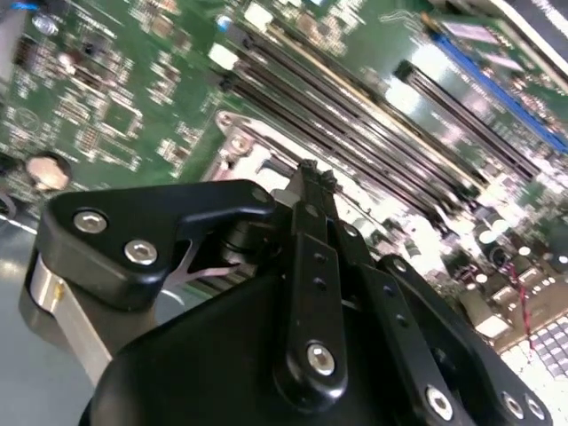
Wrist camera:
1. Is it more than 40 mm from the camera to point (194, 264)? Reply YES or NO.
YES
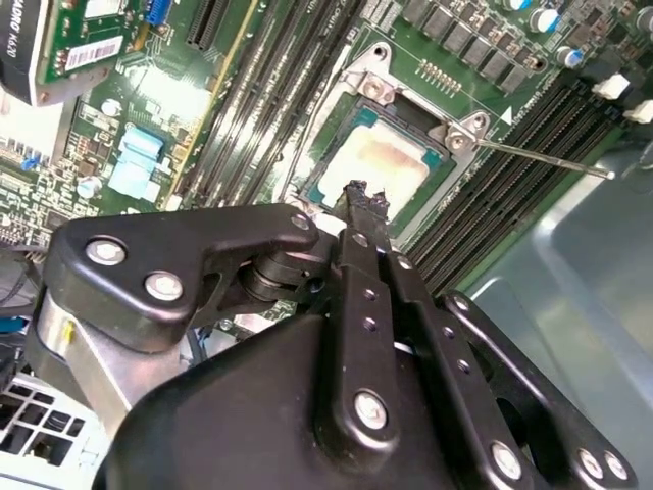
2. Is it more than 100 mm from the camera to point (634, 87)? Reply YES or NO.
YES
